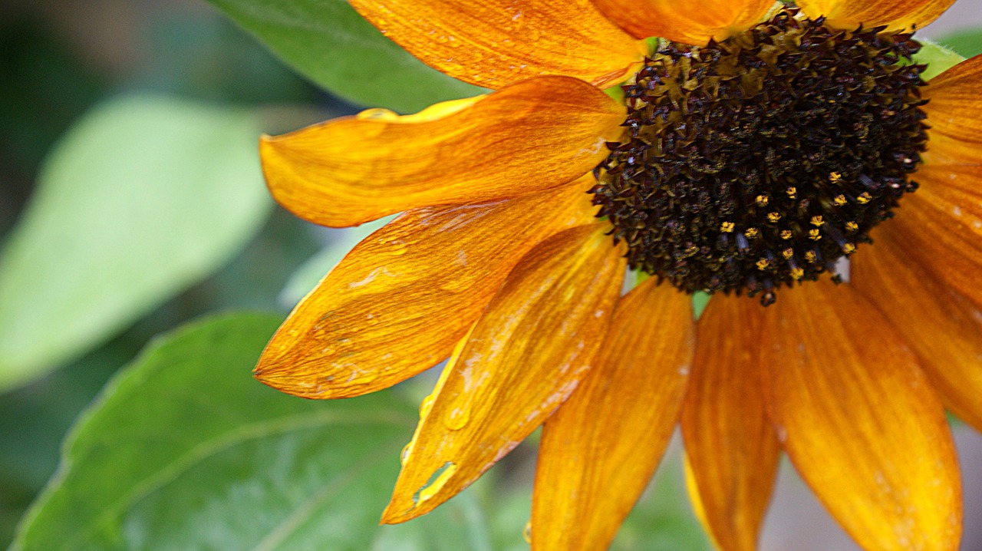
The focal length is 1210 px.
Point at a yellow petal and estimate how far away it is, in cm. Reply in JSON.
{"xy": [443, 153], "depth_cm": 14.0}
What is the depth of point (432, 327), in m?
0.155
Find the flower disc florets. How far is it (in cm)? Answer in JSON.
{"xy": [762, 153], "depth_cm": 16.2}
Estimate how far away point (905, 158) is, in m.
0.167
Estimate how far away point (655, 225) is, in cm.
17.1
